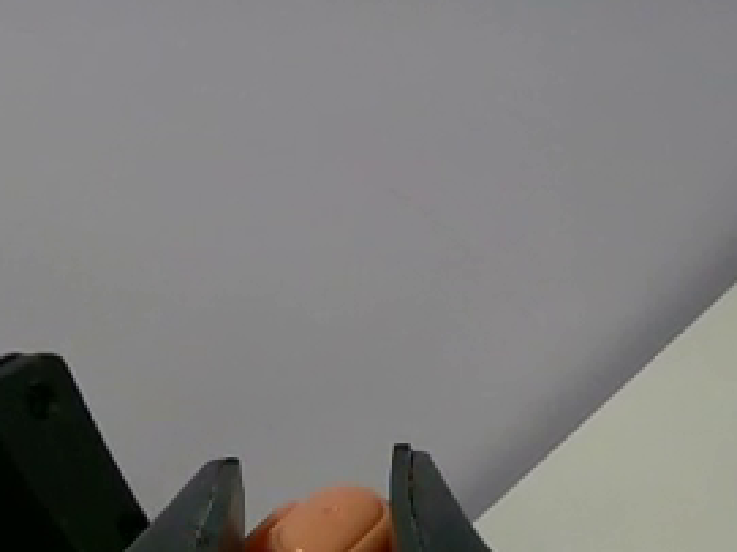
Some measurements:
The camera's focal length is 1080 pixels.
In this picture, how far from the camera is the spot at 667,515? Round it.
It's 54 centimetres away.
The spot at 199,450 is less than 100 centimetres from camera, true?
Yes
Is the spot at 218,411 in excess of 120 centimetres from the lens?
No
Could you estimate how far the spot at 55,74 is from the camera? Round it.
Estimated at 58 centimetres.
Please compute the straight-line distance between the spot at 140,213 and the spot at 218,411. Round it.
~13 centimetres
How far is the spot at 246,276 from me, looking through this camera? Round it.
Close to 63 centimetres.
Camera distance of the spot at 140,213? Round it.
It's about 61 centimetres away.
